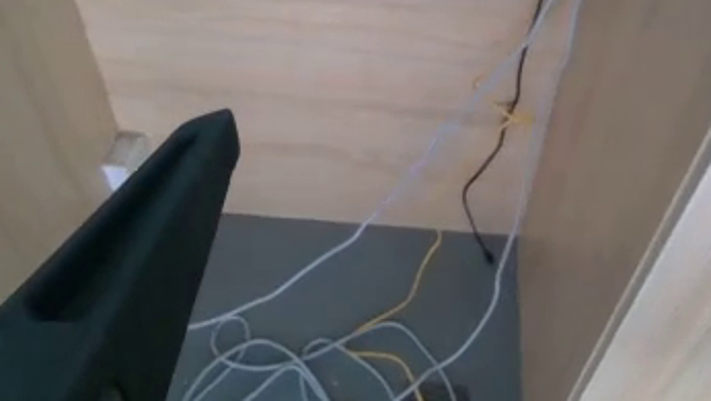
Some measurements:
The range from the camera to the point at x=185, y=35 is 106.4 cm.
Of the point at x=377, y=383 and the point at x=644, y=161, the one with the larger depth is the point at x=377, y=383.
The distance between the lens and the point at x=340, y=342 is 119.1 cm.
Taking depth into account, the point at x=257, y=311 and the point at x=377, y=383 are 24.7 cm apart.
